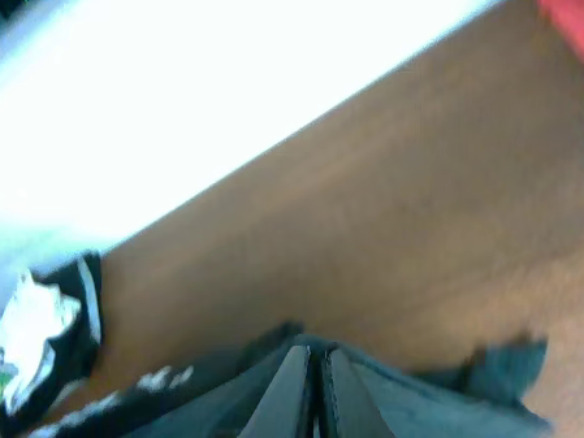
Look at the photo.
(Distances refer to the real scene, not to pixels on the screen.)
### distance the spot at pixel (494, 321) and the spot at pixel (107, 299)
73.2 centimeters.

### Give me the depth of the spot at pixel (107, 299).
87.8 centimeters.

### camera to the spot at pixel (544, 393) distance pls
41.6 centimeters.

### how far apart the spot at pixel (239, 352) and the spot at pixel (342, 129)
40.1 centimeters.

### Is the spot at pixel (4, 181) farther from the camera than the spot at pixel (407, 304)? True or false?
True.

### Compute the norm of the vector from the spot at pixel (407, 304) to the spot at pixel (4, 181).
70.3 centimeters.

### Check whether the distance from the camera to the spot at pixel (239, 352) exceeds 30 centimeters. True or false?
True.

### Give me the depth of the spot at pixel (494, 321).
46.9 centimeters.

